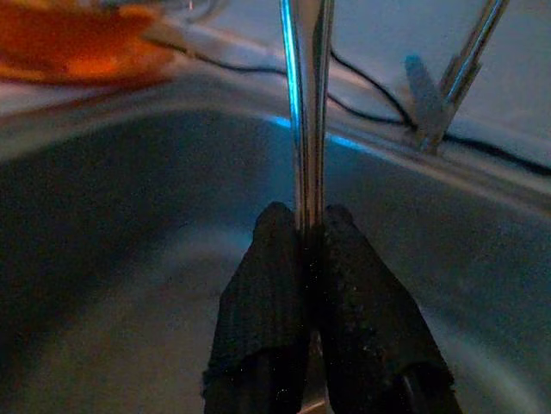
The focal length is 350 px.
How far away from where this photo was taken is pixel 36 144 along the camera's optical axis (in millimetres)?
207

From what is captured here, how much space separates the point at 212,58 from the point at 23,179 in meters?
0.284

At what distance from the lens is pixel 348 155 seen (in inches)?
13.01

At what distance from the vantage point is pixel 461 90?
0.309m

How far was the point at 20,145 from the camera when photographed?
0.200 meters

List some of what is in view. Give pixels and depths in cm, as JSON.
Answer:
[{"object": "thin metal utensil", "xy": [307, 113], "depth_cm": 7.5}]

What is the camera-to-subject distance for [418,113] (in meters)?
0.312

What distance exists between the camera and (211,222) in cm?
37.3

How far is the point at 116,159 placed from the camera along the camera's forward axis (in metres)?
0.265

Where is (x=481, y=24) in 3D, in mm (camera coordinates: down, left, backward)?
(-152, -173, -287)

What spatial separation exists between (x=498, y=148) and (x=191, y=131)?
1.032 feet

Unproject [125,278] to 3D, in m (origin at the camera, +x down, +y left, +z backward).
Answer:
(0.064, 0.134, -0.312)

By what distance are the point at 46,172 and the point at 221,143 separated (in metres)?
0.157

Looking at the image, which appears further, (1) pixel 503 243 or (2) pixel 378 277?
(1) pixel 503 243

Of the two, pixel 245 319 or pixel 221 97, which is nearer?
pixel 245 319

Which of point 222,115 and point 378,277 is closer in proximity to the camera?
point 378,277

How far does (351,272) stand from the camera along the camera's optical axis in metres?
0.068

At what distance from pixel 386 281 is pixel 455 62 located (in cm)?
31.5
